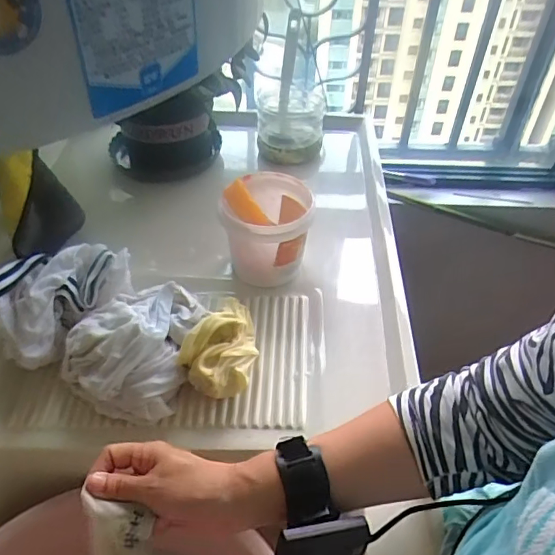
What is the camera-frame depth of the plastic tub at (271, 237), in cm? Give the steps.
Edge pixels: (266, 171), (266, 287)
Actual size parallel to the image plane ≈ 15.2 cm
Apparent size = 287 − 171 = 116 px
Focal length ≈ 500 px
Depth = focal length × actual size ÷ apparent size = 500 × 15.2 ÷ 116 = 65.5 cm
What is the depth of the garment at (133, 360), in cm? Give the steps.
Edge pixels: (60, 371), (186, 371)
Actual size parallel to the image plane ≈ 14.1 cm
Apparent size = 186 − 60 = 126 px
Depth = focal length × actual size ÷ apparent size = 500 × 14.1 ÷ 126 = 56.0 cm
